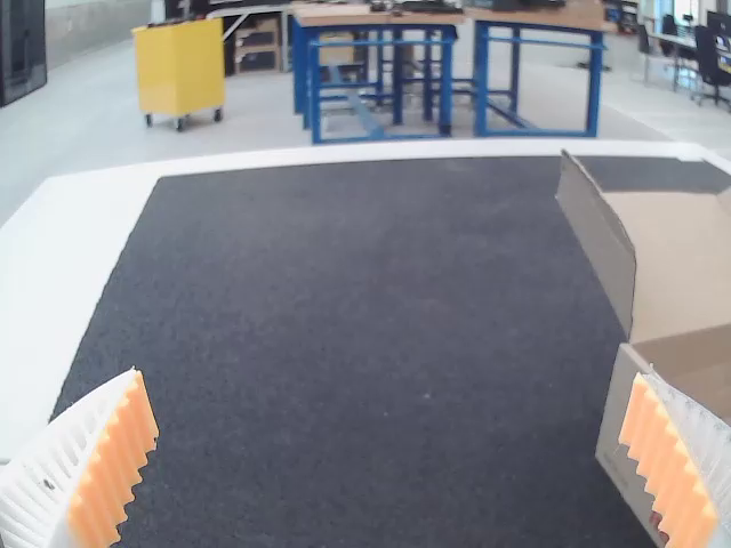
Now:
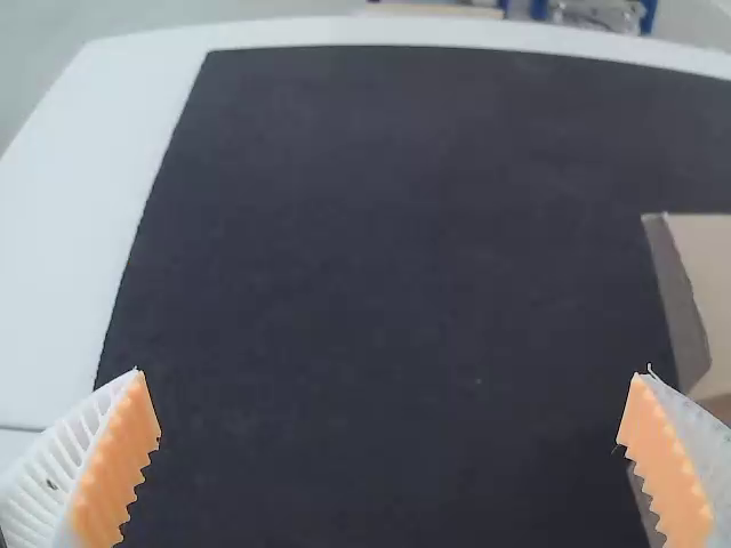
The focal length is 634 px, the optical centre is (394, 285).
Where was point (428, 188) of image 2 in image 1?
[368, 256]
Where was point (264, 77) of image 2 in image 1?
[212, 192]
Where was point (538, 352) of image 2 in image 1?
[487, 361]
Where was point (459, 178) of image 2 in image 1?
[397, 247]
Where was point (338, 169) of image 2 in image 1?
[283, 250]
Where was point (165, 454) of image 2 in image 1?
hidden
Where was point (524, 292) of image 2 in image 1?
[467, 320]
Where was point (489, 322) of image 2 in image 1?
[434, 344]
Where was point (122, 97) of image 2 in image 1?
[82, 214]
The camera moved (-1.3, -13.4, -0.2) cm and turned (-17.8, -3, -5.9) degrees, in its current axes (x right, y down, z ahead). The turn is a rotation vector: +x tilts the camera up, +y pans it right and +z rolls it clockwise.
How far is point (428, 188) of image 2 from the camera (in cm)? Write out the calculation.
In image 1: (368, 256)
Lens distortion: small
With the camera's turn undone = (368, 256) rotated by (17.8, 3, 5.9) degrees = (415, 48)
Shift in y = 48 − 188 = -140 px
Pixels from centre = 48 − 285 = -237 px
Depth = (focal length × move down − pixels from centre × move ahead) ÷ shift = (634 × (-13.4) − (-237) × (-0.2)) ÷ (-140) = (-8495.6 − 47.4) ÷ (-140) = -8543 ÷ (-140) = 61.0 cm
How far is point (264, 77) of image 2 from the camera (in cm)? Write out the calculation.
In image 1: (212, 192)
Lens distortion: too large to triangulate
Estimated depth ≈ 78.8 cm
